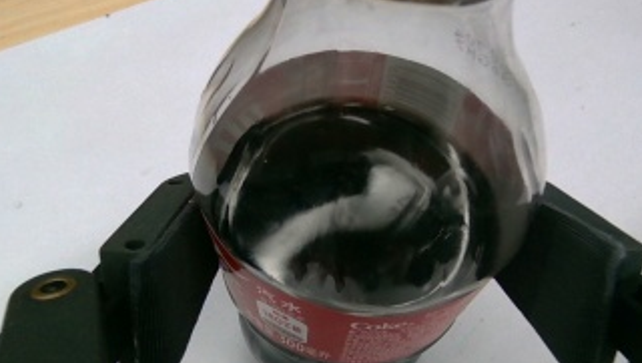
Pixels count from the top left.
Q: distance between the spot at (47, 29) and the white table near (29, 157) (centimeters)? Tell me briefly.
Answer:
Approximately 12 cm.
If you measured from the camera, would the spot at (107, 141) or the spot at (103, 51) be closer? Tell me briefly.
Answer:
I'd say the spot at (107, 141).
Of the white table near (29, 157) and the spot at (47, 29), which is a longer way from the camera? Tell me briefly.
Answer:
The spot at (47, 29) is the more distant one.
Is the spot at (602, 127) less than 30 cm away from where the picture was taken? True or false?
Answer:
true
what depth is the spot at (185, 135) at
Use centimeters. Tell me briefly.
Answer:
That's 21 cm.
